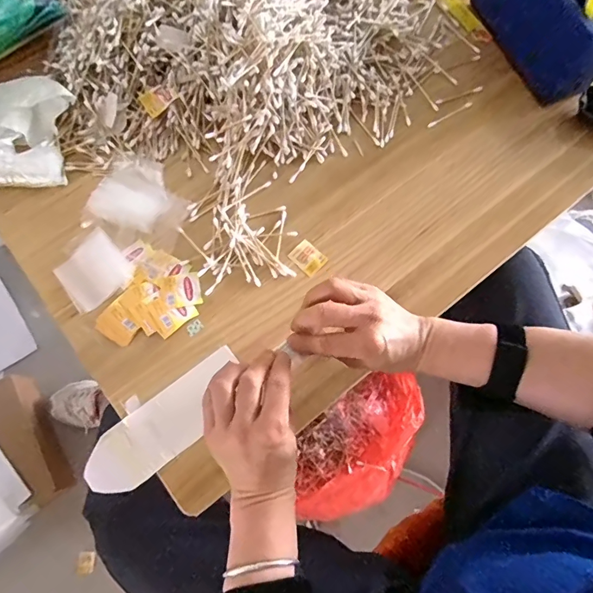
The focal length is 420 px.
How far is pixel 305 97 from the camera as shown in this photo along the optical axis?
523 mm

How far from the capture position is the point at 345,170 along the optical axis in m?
0.560

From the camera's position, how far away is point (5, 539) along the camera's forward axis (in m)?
0.849

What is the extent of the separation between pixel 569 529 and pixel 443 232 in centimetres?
34.1

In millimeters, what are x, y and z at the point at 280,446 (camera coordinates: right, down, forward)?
(-12, 121, 334)

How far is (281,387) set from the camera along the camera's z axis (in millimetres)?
344

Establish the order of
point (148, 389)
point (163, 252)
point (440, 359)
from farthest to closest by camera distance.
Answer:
point (163, 252)
point (148, 389)
point (440, 359)

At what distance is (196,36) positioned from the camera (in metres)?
0.542

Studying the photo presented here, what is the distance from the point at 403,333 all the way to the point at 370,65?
0.419 metres

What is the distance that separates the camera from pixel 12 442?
0.962 m

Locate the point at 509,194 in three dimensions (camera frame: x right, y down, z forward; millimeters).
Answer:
(282, -135, 556)

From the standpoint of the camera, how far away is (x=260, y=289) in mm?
497

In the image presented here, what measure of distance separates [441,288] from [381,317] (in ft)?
0.578

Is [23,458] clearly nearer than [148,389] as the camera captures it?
No

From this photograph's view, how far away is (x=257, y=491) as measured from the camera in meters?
0.350

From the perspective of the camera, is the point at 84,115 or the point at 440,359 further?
the point at 84,115

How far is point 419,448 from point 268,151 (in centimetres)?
83.3

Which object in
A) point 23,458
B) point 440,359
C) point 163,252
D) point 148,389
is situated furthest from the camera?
point 23,458

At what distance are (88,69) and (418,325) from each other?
519 mm

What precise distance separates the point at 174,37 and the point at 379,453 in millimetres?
749

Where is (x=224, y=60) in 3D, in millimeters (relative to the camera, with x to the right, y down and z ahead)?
(-90, -297, 534)

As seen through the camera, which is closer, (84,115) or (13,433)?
(84,115)

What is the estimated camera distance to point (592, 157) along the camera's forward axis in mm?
572
